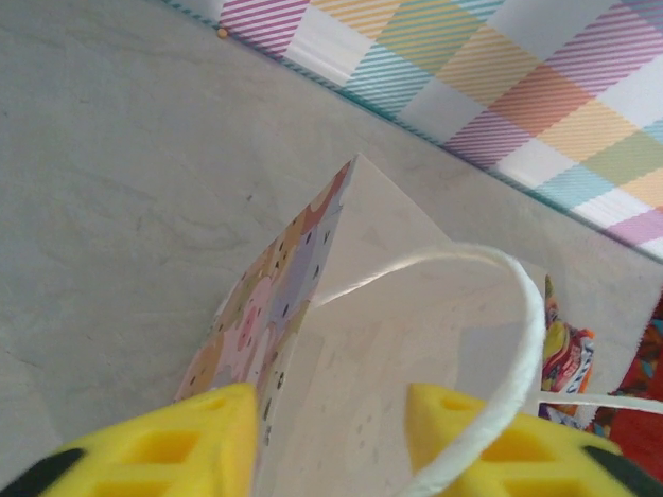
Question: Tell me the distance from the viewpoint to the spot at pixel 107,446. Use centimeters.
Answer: About 6.4 cm from the camera.

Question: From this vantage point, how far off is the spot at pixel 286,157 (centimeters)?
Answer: The camera is 48.5 cm from the spot at pixel 286,157.

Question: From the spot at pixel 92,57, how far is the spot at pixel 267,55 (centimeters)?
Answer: 20.8 cm or so.

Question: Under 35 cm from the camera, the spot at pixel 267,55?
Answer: no

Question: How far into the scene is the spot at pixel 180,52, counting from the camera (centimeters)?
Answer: 46.7 cm.

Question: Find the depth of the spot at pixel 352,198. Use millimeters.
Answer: Approximately 177 mm.

